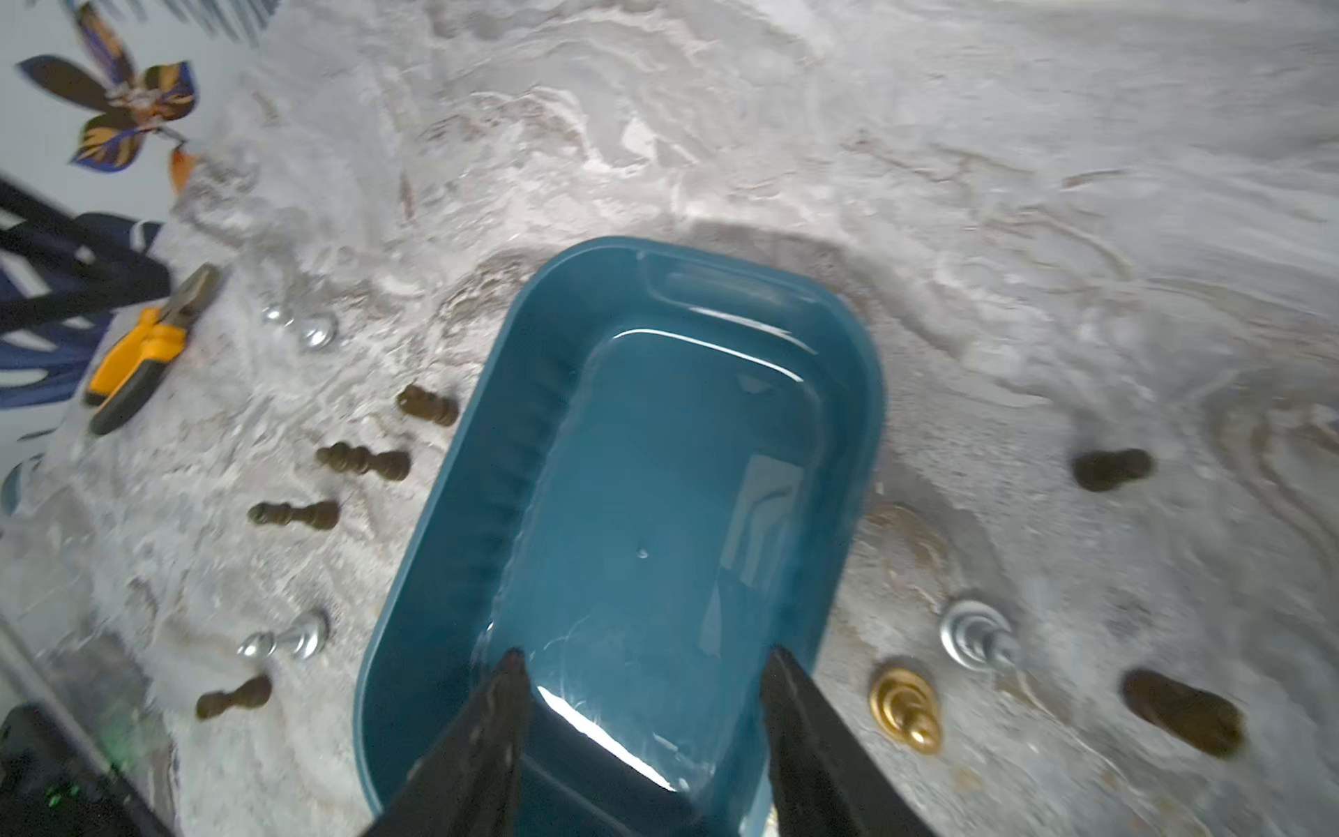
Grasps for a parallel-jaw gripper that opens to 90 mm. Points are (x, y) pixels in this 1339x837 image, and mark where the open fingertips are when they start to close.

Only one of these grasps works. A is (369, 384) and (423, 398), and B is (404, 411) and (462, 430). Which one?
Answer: B

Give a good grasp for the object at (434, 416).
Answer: [[426, 442], [443, 377]]

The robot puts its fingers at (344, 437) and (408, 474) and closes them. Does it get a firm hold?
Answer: Yes

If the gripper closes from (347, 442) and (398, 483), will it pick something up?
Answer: Yes

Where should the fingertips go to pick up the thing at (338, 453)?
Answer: [[351, 441], [391, 492]]

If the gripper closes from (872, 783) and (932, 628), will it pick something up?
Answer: Yes

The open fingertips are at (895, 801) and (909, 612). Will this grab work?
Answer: No

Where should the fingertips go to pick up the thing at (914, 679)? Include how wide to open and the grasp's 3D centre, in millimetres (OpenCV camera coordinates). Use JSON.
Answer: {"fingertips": [[858, 741], [951, 670]], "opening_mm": 47, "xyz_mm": [106, 114, 193]}

